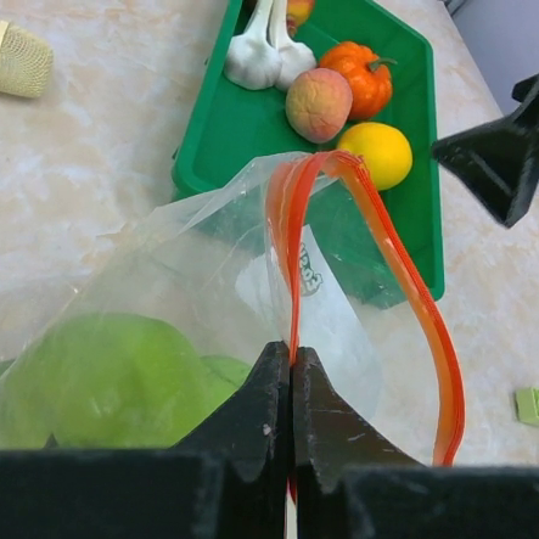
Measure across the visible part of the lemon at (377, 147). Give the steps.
Actual span ≈ 6.9 cm
Edge pixels: (356, 125), (406, 177)
Span in the image = √((406 - 356)² + (177 - 125)²) = 72 px
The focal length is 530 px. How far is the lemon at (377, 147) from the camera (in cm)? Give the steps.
Depth = focal length × actual span / span in the image = 530 × 6.9 / 72 = 50.8 cm
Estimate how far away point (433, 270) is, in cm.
45.7
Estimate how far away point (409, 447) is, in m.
0.442
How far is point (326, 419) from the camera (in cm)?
9.1
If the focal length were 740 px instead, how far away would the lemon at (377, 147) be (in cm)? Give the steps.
Depth = focal length × actual span / span in the image = 740 × 6.9 / 72 = 70.9 cm
